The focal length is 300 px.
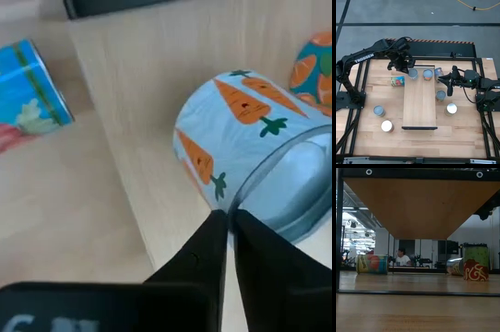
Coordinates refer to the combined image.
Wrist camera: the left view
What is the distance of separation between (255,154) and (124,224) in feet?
0.92

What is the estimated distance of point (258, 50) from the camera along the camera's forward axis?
0.557 ft

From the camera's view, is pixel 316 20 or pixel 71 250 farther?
pixel 71 250

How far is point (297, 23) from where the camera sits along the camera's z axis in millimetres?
172

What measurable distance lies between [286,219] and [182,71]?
3.58 inches

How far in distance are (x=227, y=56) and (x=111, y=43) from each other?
6.4cm

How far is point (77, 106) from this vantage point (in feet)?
0.94

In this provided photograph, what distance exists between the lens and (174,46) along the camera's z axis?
15.1 centimetres

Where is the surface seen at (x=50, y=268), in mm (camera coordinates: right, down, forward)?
(-126, 114, 344)

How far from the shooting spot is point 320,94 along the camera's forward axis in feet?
0.54

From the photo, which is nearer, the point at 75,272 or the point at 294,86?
the point at 294,86

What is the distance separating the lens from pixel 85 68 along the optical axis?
5.51 inches

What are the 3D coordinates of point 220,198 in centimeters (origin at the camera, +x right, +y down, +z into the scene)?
(2.0, 1.2, 10.7)

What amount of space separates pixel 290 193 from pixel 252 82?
0.05 m

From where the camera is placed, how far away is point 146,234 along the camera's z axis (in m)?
0.19

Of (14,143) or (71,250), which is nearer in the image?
(14,143)

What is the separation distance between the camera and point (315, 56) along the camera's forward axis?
16.9 centimetres

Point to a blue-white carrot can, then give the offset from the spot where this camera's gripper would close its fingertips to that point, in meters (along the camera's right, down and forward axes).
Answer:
[258,125], offset (0.011, -0.035, -0.003)
